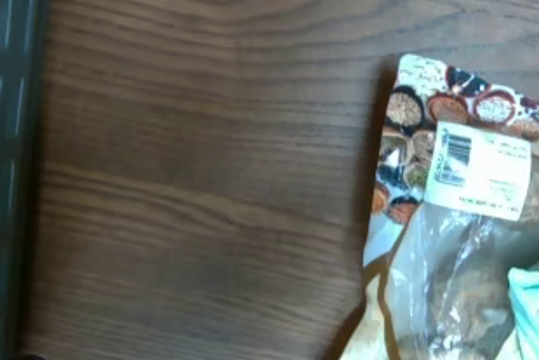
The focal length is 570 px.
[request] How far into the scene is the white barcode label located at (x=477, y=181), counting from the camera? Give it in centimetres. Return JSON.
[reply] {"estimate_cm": 27.5}
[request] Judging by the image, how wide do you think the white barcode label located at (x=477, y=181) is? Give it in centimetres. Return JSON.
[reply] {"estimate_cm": 4.9}
